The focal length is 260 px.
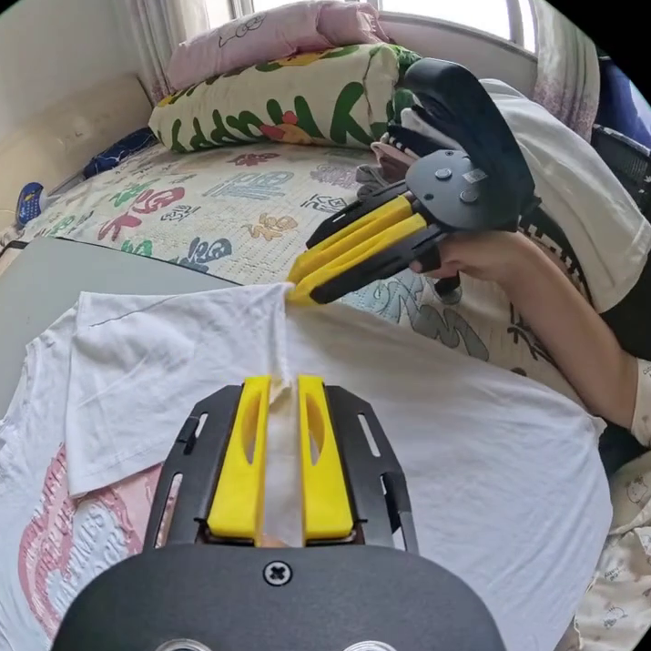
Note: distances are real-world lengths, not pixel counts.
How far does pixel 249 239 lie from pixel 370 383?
0.34 m

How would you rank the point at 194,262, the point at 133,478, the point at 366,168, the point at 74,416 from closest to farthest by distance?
the point at 133,478
the point at 74,416
the point at 194,262
the point at 366,168

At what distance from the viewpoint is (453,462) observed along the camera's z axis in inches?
7.52

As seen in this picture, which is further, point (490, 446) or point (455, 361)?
point (455, 361)

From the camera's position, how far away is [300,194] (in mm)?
573

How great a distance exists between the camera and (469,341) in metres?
0.32

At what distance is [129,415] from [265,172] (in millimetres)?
738

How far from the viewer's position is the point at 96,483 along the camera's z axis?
161mm

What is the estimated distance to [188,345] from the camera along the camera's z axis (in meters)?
0.28

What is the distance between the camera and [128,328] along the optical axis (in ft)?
0.98

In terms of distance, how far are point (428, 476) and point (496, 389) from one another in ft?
0.42

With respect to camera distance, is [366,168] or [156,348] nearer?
[156,348]

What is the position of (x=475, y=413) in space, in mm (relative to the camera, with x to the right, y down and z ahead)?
(151, 79, 221)

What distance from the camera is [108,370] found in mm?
254

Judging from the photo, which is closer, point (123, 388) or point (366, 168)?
point (123, 388)

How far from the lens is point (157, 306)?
32.4 cm

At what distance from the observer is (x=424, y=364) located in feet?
0.87

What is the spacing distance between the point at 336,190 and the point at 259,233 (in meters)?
0.25

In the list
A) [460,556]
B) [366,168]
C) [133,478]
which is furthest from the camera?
[366,168]

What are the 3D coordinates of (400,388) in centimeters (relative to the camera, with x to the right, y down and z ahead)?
(7.5, 5.9, 24.3)

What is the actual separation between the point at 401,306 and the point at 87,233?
92.4cm

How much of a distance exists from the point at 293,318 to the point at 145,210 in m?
0.63

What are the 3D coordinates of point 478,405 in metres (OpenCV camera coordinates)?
(0.158, 0.073, 0.228)
